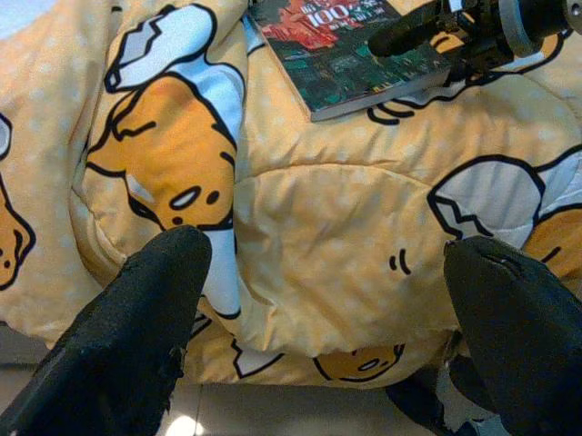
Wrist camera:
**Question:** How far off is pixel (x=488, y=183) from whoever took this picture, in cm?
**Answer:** Approximately 34.3 cm.

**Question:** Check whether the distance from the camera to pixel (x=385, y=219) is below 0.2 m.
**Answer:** No.

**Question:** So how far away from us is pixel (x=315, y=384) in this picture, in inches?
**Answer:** Approximately 22.4 in.

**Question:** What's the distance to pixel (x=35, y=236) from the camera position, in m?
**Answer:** Approximately 0.327 m.

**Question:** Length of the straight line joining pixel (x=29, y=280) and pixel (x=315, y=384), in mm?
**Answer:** Approximately 404 mm.

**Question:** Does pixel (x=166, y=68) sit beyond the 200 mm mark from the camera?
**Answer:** Yes.

